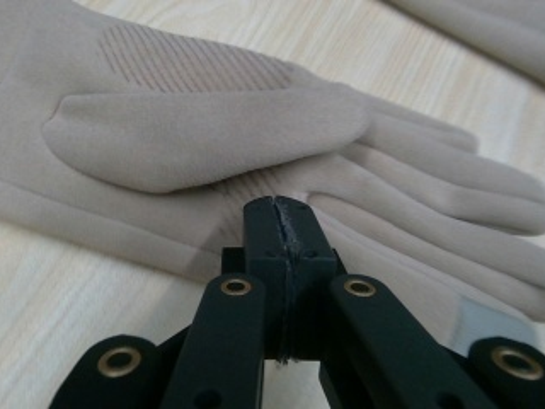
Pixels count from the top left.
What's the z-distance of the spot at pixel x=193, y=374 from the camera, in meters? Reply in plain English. From the lens, the spot at pixel x=193, y=374 is about 0.050 m away.
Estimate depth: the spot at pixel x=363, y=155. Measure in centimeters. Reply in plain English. In this image, the depth of the spot at pixel x=363, y=155 is roughly 12.7 cm.
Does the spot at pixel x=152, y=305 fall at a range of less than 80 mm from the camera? No.
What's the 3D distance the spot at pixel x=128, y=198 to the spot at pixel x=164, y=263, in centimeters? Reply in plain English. A straight line from the spot at pixel x=128, y=198 to the spot at pixel x=164, y=263 would be 2.2 cm long.
